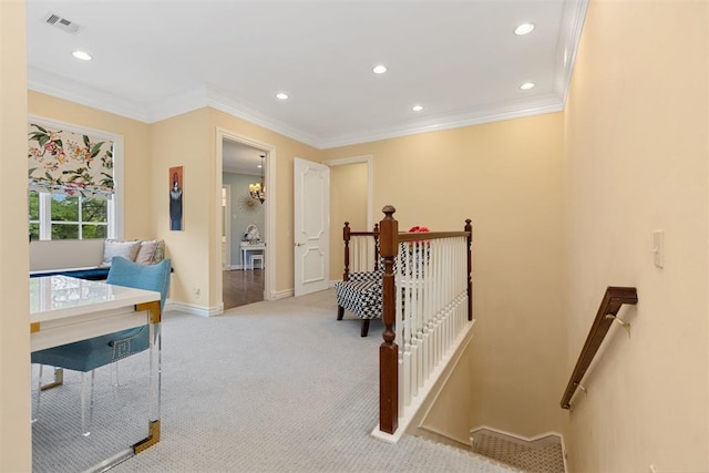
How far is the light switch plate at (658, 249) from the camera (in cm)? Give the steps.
Edge pixels: (658, 230), (658, 268)
Actual size ~ 11.4 cm
Size in the image = 268 - 230 = 38 px
Focal length ~ 330 px
Distance from the camera = focal length * actual size / size in the image = 330 * 11.4 / 38 = 99.0 cm
